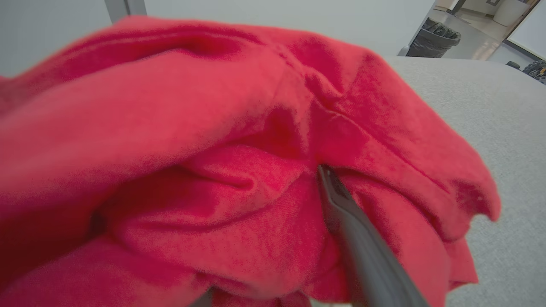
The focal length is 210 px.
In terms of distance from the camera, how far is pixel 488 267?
0.15 m

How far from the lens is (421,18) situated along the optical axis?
0.79 metres

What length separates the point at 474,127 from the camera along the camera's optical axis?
271 mm

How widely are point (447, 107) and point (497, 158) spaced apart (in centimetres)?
9.1

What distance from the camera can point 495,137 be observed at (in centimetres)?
26.5

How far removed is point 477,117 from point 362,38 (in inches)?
24.40

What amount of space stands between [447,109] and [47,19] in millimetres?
751

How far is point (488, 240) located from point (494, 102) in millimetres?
280

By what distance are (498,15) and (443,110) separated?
4.28m

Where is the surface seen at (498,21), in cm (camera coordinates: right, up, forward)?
(320.3, 187.4, 270.2)

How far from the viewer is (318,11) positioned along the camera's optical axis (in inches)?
24.71

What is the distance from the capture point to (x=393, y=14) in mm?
748

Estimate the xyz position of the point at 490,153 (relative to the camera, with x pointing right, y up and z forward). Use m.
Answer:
(0.266, 0.000, 0.242)

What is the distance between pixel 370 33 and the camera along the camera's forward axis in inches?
30.39

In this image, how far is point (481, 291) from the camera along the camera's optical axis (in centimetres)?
14.4

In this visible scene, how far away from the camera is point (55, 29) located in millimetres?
413

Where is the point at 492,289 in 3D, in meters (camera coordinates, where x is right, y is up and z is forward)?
(0.167, -0.103, 0.146)
